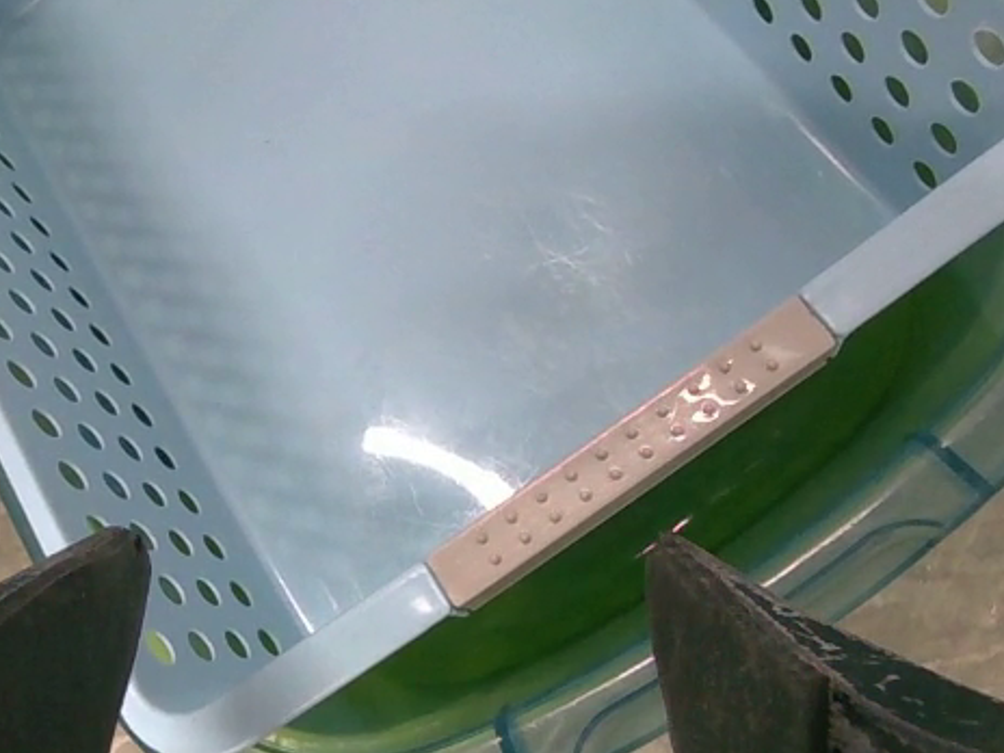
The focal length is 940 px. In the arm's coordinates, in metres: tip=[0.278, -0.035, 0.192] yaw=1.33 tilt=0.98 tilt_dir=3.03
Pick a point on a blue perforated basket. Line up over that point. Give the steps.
Blue perforated basket: at (397, 206)
Spot straight below the gripper: (413, 545)
Error right in the picture ≈ -0.027 m
Error up in the picture ≈ 0.096 m
Picture right, in the arm's axes = (cos(yaw), sin(yaw)) = (cos(1.33), sin(1.33)) = (0.238, 0.971)
Picture up, in the arm's axes = (-sin(yaw), cos(yaw)) = (-0.971, 0.238)
Move = error right × picture right + error up × picture up = -0.027 × (0.238, 0.971) + 0.096 × (-0.971, 0.238) = (-0.100, -0.003) m
Target = tip + move = (0.278, -0.035) + (-0.100, -0.003) = (0.178, -0.038) m
Length of the move = √((-0.100)² + (-0.003)²) = 0.100 m
Already lined up (within 0.02 m)? 0.100 ≥ 0.02, so no
